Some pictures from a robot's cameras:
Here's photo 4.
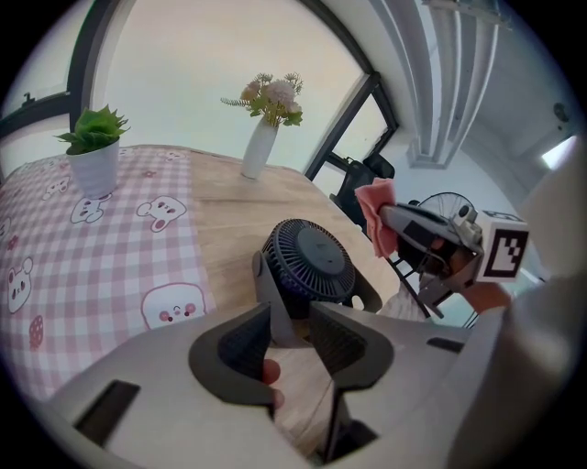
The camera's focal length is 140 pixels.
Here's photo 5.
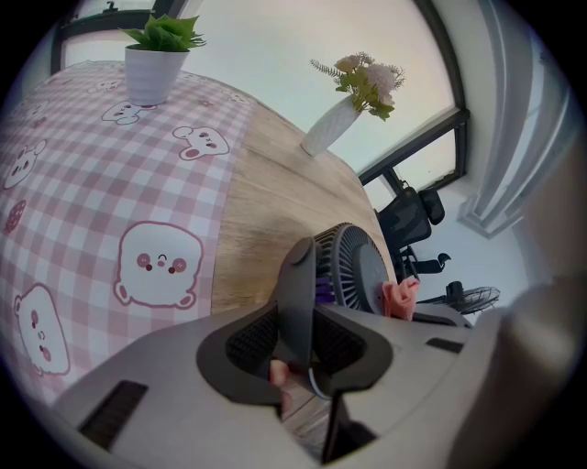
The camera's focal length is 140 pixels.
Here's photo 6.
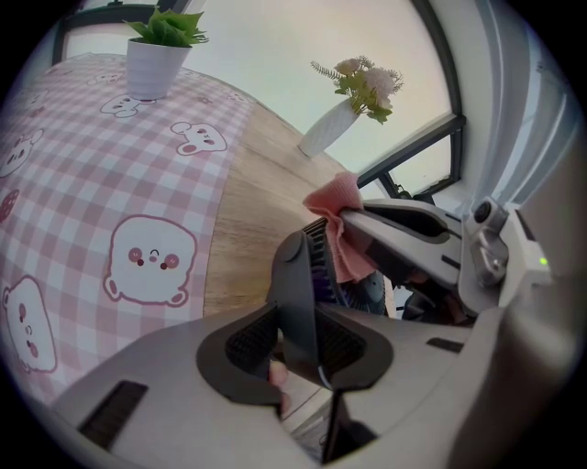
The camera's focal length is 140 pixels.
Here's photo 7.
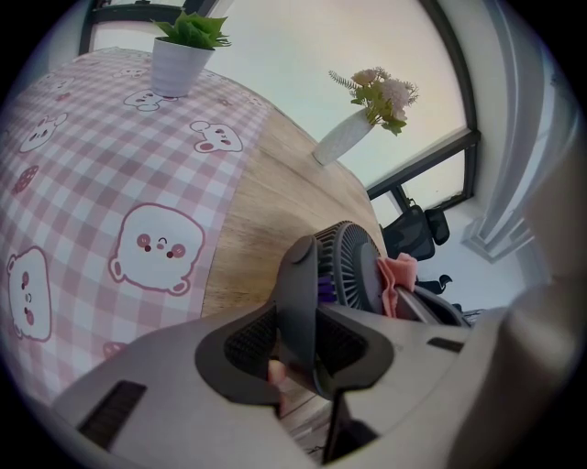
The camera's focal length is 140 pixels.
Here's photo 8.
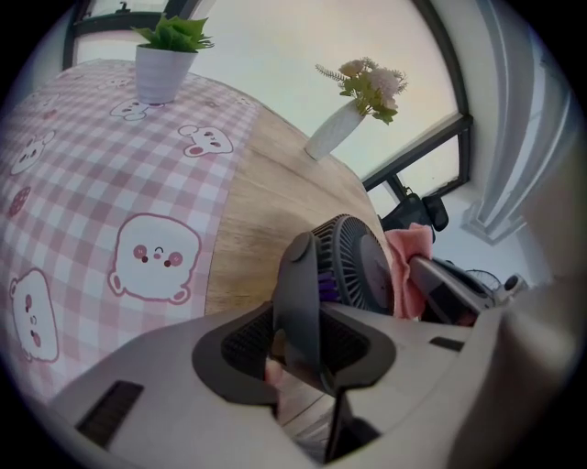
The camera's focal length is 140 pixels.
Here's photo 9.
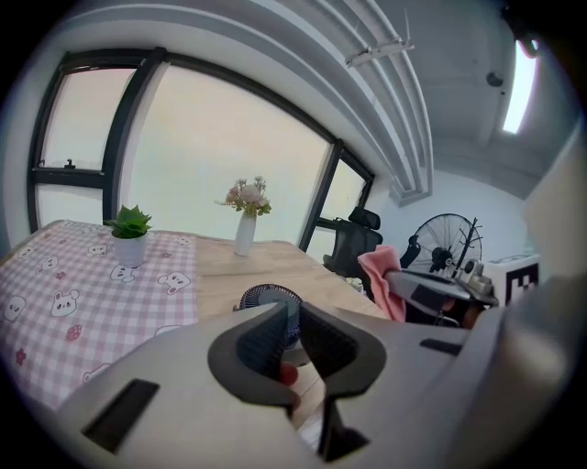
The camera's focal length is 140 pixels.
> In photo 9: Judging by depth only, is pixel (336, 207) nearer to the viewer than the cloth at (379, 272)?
nope
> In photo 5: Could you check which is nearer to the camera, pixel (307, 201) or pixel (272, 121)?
pixel (307, 201)
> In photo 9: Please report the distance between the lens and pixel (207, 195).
35.9 inches
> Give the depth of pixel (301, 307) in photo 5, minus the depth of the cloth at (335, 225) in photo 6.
-0.8 inches
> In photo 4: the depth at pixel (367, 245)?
20.6 inches
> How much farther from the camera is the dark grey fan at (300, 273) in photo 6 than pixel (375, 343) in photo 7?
2.3 inches
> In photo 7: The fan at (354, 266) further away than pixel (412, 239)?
nope
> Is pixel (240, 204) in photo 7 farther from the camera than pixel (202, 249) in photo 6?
yep
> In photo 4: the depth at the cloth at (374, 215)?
6.8 inches
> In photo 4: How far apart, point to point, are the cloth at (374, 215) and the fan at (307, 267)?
4.5 inches
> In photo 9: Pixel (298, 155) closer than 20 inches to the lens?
nope
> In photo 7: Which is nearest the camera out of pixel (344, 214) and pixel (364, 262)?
pixel (364, 262)
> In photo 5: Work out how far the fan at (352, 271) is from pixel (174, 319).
6.4 inches
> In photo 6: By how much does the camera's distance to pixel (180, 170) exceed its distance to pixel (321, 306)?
1.5 inches
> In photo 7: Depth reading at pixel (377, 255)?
6.4 inches
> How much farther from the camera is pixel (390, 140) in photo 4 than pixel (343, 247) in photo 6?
50.0 inches
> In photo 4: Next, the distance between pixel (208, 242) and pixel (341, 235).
15.8 inches
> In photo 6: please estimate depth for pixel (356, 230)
4.1 inches
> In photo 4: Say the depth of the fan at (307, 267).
6.3 inches
